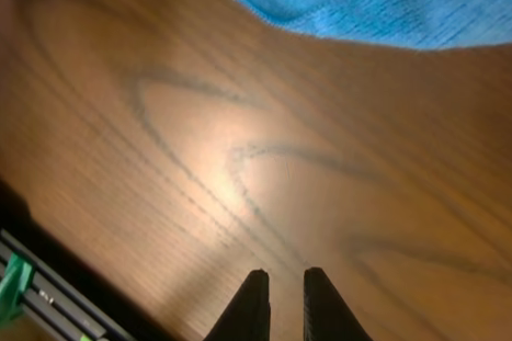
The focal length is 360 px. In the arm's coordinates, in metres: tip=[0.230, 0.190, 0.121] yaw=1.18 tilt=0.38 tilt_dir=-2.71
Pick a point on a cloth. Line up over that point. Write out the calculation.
Cloth: at (424, 9)
Going straight down, the gripper lands at: (343, 185)
Gap right in the image ≈ 0.039 m
Gap up in the image ≈ 0.097 m
Image right, in the arm's axes = (cos(yaw), sin(yaw)) = (cos(1.18), sin(1.18)) = (0.381, 0.925)
Image up, in the arm's axes = (-sin(yaw), cos(yaw)) = (-0.925, 0.381)
Move = gap right * image right + gap up * image up = 0.039 * (0.381, 0.925) + 0.097 * (-0.925, 0.381) = (-0.075, 0.073) m
Target = tip + move = (0.230, 0.190) + (-0.075, 0.073) = (0.155, 0.263) m
Distance to move = sqrt((-0.075)^2 + 0.073^2) = 0.105 m
Lined up before the move (within 0.02 m)? 0.105 >= 0.02, so no
